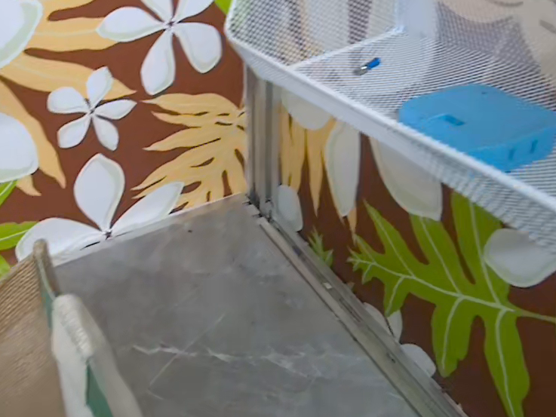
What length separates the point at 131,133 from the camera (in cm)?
59.3

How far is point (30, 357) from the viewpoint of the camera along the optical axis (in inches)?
10.71

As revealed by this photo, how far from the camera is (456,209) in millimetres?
446

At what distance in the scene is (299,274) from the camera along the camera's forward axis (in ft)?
1.938

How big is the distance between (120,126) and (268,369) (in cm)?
30.6

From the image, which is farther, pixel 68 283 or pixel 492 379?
pixel 68 283

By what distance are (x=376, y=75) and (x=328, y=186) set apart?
0.237 metres

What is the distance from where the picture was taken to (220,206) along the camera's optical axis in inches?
27.94

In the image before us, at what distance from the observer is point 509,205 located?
0.206 m

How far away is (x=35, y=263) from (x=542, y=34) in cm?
32.1

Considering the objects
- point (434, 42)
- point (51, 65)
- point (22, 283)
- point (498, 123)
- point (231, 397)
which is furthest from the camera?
point (51, 65)

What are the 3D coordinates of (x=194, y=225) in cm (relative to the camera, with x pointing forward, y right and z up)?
(64.8, -11.1, -2.1)

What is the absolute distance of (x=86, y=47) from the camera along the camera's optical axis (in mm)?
512

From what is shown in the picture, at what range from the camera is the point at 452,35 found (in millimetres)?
392

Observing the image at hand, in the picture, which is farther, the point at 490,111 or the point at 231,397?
the point at 231,397

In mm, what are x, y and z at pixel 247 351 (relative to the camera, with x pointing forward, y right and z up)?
(508, -34, -132)

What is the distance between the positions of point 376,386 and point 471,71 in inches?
10.40

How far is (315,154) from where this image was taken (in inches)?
24.36

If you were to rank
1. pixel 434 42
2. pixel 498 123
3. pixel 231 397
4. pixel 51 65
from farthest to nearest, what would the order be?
pixel 51 65 → pixel 231 397 → pixel 434 42 → pixel 498 123

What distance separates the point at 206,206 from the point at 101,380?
506 millimetres

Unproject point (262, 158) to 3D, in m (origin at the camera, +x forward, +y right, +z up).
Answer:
(0.695, -0.026, 0.063)

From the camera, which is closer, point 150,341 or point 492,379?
point 492,379

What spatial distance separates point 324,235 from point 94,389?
46.6cm
